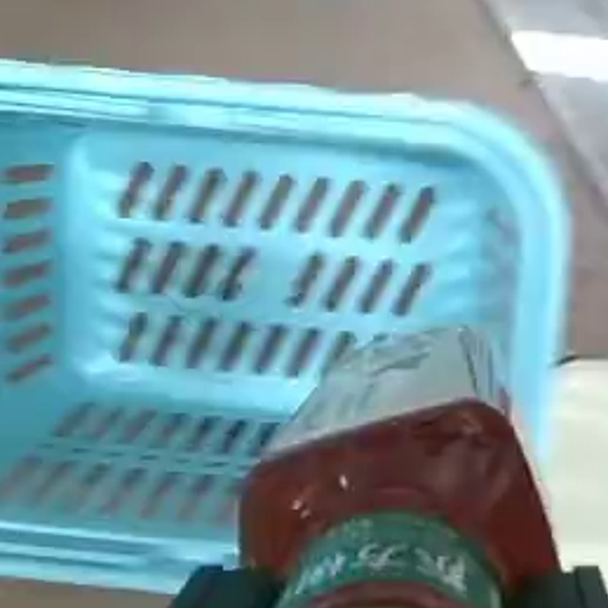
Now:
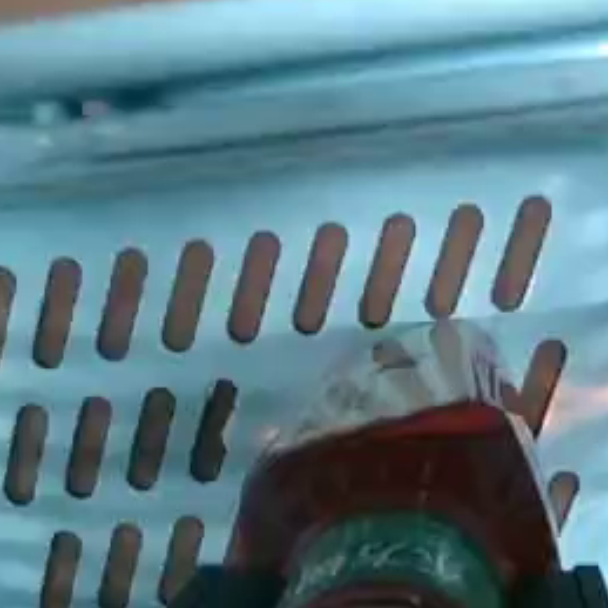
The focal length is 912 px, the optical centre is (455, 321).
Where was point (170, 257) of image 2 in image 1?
[236, 176]
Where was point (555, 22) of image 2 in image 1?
[393, 117]
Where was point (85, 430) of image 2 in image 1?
[169, 258]
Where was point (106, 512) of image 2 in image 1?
[168, 306]
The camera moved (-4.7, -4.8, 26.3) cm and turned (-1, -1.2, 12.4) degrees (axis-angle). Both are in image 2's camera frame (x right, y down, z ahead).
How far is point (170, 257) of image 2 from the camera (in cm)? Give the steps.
Same point in image 1: (236, 176)
Lens distortion: small
Without the rotation = (236, 176) rotated by (1, 1.2, -12.4) degrees = (228, 209)
Disparity in x = 228 − 170 = 58 px
Pixels from centre = 228 − 455 = -227 px
Depth = (focal length × move right − pixels from centre × move ahead) / disparity = (912 × (-4.7) − (-227) × 26.3) / 58 = (-4286.4 − (-5970.1)) / 58 = 1683.7 / 58 = 29.0 cm
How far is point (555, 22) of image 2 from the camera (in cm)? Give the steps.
Same point in image 1: (393, 117)
Lens distortion: small
Without the rotation = (393, 117) rotated by (1, 1.2, -12.4) degrees = (368, 117)
Disparity in x = 368 − 555 = -187 px
Pixels from centre = 368 − 455 = -87 px
Depth = (focal length × move right − pixels from centre × move ahead) / disparity = (912 × (-4.7) − (-87) × 26.3) / (-187) = (-4286.4 − (-2288.1)) / (-187) = -1998.3 / (-187) = 10.7 cm
